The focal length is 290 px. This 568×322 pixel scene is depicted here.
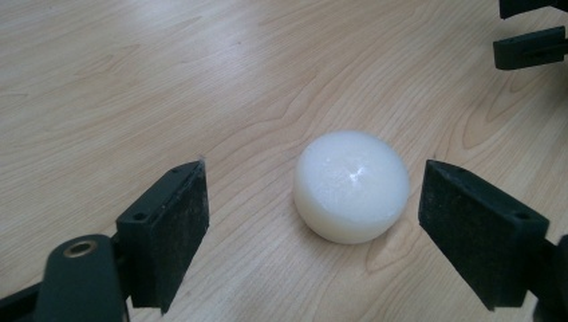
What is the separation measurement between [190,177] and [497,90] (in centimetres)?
27.9

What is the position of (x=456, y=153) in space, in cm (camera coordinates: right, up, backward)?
(12.7, 0.6, -21.4)

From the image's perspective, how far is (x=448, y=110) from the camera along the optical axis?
23.7cm

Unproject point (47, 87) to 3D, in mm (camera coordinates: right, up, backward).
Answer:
(-198, 61, -241)

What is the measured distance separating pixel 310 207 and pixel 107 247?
4.22 inches

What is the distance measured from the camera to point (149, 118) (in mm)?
226

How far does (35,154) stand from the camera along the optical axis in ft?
0.673

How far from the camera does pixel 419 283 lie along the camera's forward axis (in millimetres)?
164

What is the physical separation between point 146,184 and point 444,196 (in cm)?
17.7

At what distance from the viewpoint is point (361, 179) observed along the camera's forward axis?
15.7 cm

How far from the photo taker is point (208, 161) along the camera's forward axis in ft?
0.674

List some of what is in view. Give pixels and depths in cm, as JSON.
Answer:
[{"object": "white puck", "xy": [351, 183], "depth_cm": 15.6}]

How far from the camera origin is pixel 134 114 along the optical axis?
227 millimetres

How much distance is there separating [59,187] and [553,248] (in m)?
0.244

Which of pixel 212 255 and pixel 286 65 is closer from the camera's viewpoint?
pixel 212 255

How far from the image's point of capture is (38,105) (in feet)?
0.757

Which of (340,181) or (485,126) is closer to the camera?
(340,181)

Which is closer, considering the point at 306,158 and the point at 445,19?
the point at 306,158
